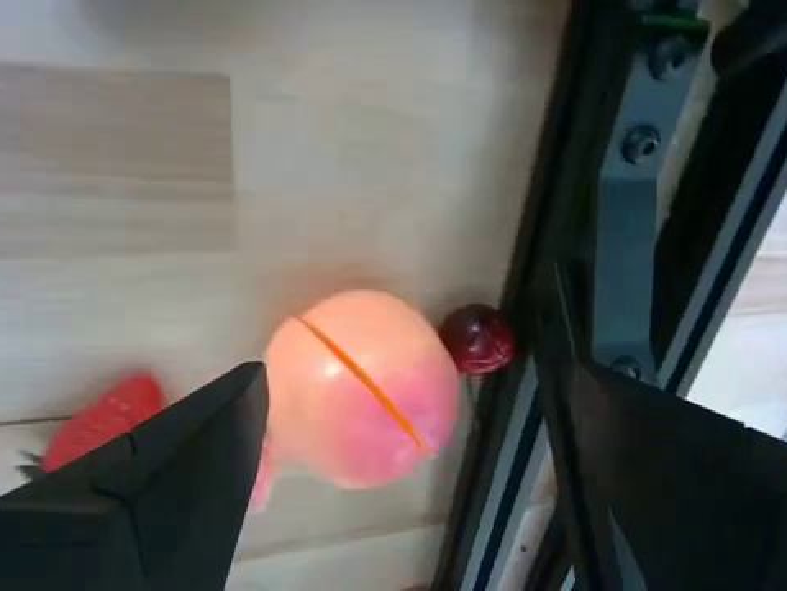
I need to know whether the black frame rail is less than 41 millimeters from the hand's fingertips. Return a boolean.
False
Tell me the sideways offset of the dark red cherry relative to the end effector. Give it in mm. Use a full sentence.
To be in line with the dark red cherry, the fingertips should slide 17 millimeters to the right.
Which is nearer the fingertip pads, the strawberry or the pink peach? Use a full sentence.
In the comparison of the strawberry and the pink peach, the gripper's nearest is the pink peach.
